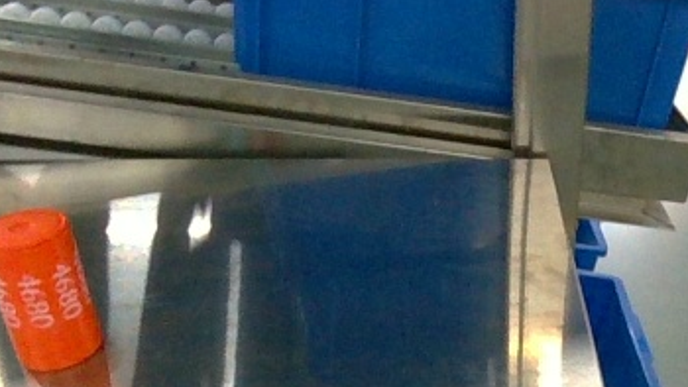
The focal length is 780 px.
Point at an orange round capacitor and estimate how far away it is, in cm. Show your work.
Pixel: (26, 248)
Edge pixels: (16, 213), (67, 366)
Span in pixels = sqrt((67 - 16)^2 + (366 - 213)^2) = 161 px
Real span: about 9.2 cm
Distance = focal length * real span / span in pixels = 780 * 9.2 / 161 = 44.6 cm
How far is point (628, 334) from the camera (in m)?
1.241
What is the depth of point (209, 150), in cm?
76.3
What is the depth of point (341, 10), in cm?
77.3
